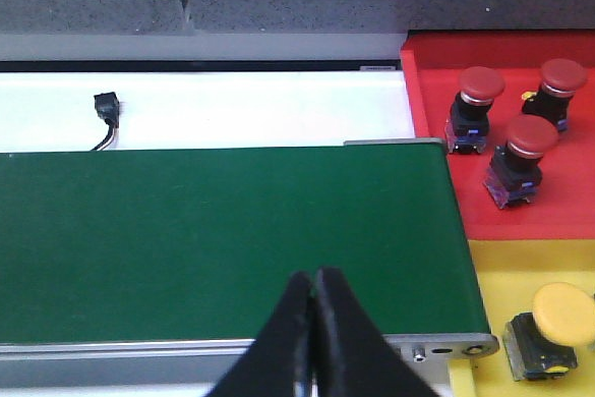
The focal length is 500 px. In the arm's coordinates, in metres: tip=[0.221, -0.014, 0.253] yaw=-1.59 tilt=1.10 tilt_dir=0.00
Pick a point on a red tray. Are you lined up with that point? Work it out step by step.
Red tray: pixel (590, 189)
Going straight down, the gripper lands: below the picture
Offset right in the picture ≈ 0.224 m
Offset up in the picture ≈ 0.225 m
Picture right, in the arm's axes = (cos(yaw), sin(yaw)) = (cos(-1.59), sin(-1.59)) = (-0.019, -1.000)
Picture up, in the arm's axes = (-sin(yaw), cos(yaw)) = (1.000, -0.019)
Move = offset right · picture right + offset up · picture up = 0.224 · (-0.019, -1.000) + 0.225 · (1.000, -0.019) = (0.221, -0.228) m
New position = tip + move = (0.221, -0.014) + (0.221, -0.228) = (0.442, -0.242) m
Length of the move = √(0.221² + (-0.228)²) = 0.318 m
Lined up (within 0.02 m)? 0.318 ≥ 0.02, so no
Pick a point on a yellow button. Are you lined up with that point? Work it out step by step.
Yellow button: pixel (567, 316)
Going straight down, the gripper lands: below the picture
Offset right in the picture ≈ 0.132 m
Offset up in the picture ≈ 0.077 m
Picture right, in the arm's axes = (cos(yaw), sin(yaw)) = (cos(-1.59), sin(-1.59)) = (-0.019, -1.000)
Picture up, in the arm's axes = (-sin(yaw), cos(yaw)) = (1.000, -0.019)
Move = offset right · picture right + offset up · picture up = 0.132 · (-0.019, -1.000) + 0.077 · (1.000, -0.019) = (0.074, -0.133) m
New position = tip + move = (0.221, -0.014) + (0.074, -0.133) = (0.295, -0.147) m
Length of the move = √(0.074² + (-0.133)²) = 0.152 m
Lined up (within 0.02 m)? 0.152 ≥ 0.02, so no
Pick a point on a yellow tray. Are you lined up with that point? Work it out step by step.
Yellow tray: pixel (513, 268)
Going straight down, the gripper lands: below the picture
Offset right in the picture ≈ 0.137 m
Offset up in the picture ≈ 0.150 m
Picture right, in the arm's axes = (cos(yaw), sin(yaw)) = (cos(-1.59), sin(-1.59)) = (-0.019, -1.000)
Picture up, in the arm's axes = (-sin(yaw), cos(yaw)) = (1.000, -0.019)
Move = offset right · picture right + offset up · picture up = 0.137 · (-0.019, -1.000) + 0.150 · (1.000, -0.019) = (0.147, -0.140) m
New position = tip + move = (0.221, -0.014) + (0.147, -0.140) = (0.368, -0.154) m
Length of the move = √(0.147² + (-0.140)²) = 0.203 m
Lined up (within 0.02 m)? 0.203 ≥ 0.02, so no
